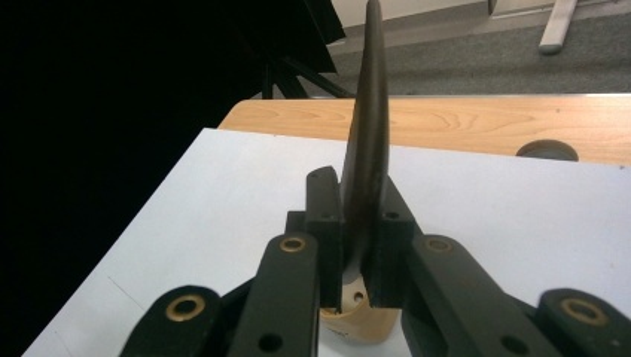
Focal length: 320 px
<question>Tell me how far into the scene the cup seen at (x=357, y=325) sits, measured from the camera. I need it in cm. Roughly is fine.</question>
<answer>~22 centimeters</answer>
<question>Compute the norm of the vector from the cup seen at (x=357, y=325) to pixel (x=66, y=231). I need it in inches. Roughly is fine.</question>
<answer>~41 inches</answer>
